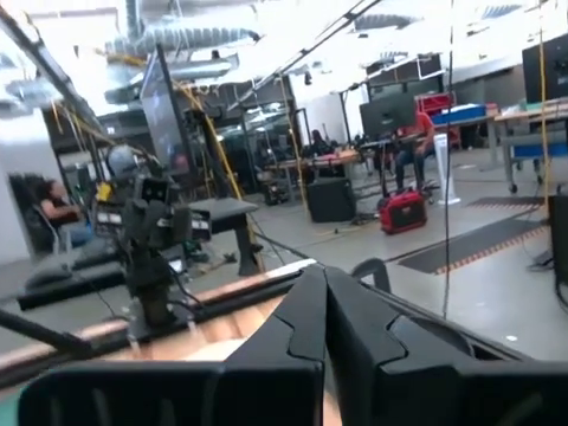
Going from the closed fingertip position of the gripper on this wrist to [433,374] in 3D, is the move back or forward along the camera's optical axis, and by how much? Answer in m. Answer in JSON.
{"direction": "back", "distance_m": 0.062}

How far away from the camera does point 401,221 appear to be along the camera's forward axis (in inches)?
160.83

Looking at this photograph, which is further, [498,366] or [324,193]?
[324,193]

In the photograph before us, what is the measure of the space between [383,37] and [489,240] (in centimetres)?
352.0

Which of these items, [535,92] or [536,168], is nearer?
[535,92]

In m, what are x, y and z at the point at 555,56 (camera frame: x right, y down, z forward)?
(1.863, -1.073, 2.548)

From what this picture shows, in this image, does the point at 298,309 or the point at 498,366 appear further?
the point at 298,309

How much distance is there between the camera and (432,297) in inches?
98.59

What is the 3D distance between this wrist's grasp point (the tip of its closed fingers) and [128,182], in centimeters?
61.2

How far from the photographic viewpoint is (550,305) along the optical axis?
2.06m

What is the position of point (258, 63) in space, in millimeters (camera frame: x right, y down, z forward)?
(-356, -2130, 5438)

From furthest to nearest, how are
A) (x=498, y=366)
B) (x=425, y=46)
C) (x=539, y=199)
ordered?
(x=425, y=46)
(x=539, y=199)
(x=498, y=366)

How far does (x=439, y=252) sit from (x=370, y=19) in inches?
139.20

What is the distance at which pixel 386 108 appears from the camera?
4.26 m

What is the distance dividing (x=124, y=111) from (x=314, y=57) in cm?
269.9

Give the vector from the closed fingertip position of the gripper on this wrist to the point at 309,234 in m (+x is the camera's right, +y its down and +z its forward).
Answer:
(0.297, 0.244, 4.454)

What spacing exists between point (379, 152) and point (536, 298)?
2.87 meters

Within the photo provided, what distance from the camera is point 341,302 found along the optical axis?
3.27 inches

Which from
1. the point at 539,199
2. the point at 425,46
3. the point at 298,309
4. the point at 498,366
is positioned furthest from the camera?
the point at 425,46

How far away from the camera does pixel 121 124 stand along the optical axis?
493.5cm

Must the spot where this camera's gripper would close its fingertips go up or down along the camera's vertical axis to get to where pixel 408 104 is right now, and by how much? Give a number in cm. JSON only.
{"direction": "up", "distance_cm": 121.8}

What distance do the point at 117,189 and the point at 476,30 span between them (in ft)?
19.20

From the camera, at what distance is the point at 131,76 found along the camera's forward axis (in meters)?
4.87

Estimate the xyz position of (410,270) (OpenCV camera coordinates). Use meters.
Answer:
(1.015, 0.462, 3.032)

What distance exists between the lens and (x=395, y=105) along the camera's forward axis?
422.4 cm

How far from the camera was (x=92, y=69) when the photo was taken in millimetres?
4541

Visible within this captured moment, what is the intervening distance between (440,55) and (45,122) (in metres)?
5.54
